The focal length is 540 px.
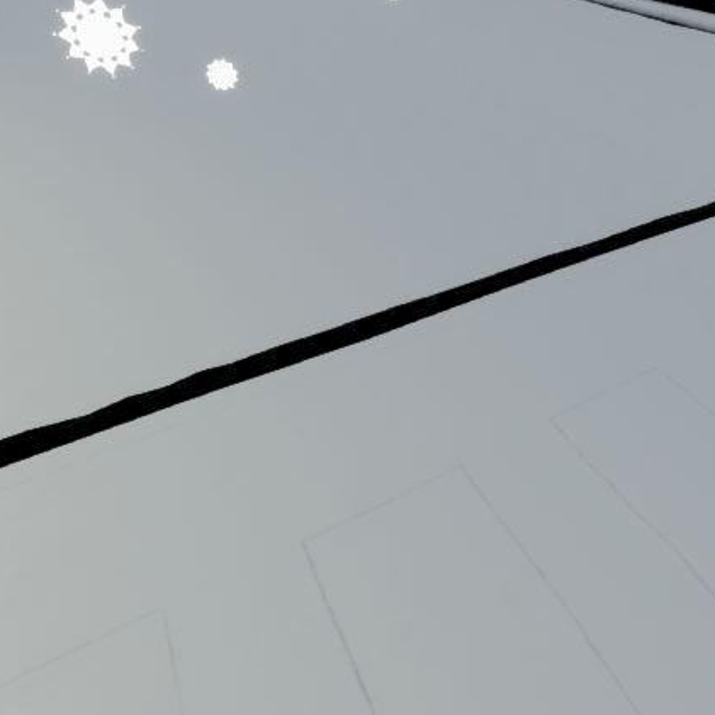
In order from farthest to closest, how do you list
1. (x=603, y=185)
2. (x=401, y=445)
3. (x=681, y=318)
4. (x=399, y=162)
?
(x=399, y=162) → (x=603, y=185) → (x=681, y=318) → (x=401, y=445)

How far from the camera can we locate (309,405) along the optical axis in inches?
60.6

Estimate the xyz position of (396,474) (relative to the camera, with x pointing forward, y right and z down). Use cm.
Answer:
(137, 10, 28)

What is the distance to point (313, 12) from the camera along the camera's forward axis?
205 inches

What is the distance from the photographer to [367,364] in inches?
64.6

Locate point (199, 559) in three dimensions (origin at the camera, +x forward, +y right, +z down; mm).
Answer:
(1249, -324, 421)

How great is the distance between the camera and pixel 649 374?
1522 millimetres

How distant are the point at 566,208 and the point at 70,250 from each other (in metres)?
2.00

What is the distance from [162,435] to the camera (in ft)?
4.92

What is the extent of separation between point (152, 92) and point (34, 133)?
787mm

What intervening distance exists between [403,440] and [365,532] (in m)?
0.26

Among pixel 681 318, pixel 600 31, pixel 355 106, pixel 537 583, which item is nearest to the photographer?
pixel 537 583

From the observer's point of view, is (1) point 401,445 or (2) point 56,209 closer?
(1) point 401,445

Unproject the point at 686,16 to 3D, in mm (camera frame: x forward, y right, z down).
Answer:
(4646, 3197, -3319)

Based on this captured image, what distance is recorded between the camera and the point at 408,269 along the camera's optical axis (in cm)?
197

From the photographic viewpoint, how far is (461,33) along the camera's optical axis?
14.9 feet

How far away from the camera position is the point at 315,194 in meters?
2.43

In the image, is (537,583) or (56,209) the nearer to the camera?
(537,583)

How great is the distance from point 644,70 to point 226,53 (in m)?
3.18

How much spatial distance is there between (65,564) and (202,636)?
356 millimetres

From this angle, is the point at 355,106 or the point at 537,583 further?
the point at 355,106

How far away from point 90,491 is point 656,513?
1317mm

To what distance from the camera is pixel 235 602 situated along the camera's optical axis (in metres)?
1.18
